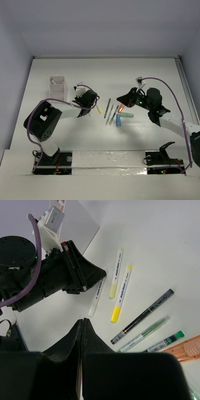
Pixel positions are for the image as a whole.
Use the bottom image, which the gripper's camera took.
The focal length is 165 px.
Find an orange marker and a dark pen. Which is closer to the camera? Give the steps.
Orange marker: pixel (199, 343), depth ≈ 21.3 cm
Dark pen: pixel (143, 316), depth ≈ 28.6 cm
Compare the depths: 21.3 < 28.6
Closer: orange marker
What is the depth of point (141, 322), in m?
0.288
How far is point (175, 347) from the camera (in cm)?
23.4
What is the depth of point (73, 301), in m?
0.430
